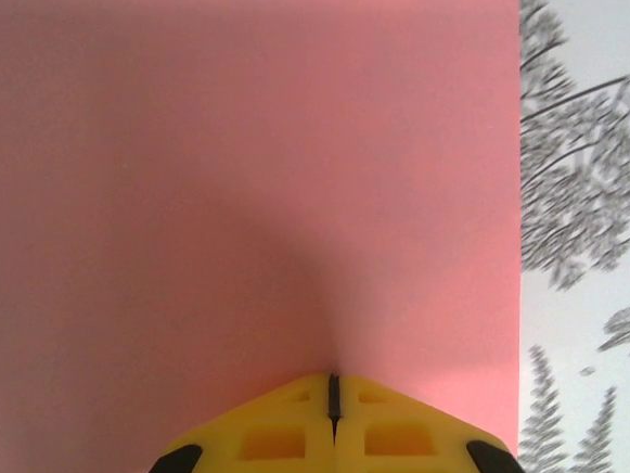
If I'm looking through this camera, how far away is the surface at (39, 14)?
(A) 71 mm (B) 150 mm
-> (A)
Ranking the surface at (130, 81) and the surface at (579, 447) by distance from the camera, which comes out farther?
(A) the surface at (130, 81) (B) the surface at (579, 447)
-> (B)
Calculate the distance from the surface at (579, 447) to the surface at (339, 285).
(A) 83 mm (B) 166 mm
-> (A)
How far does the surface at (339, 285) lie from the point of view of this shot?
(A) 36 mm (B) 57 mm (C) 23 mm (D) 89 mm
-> (D)
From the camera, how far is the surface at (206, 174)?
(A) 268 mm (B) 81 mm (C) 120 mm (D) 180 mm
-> (B)
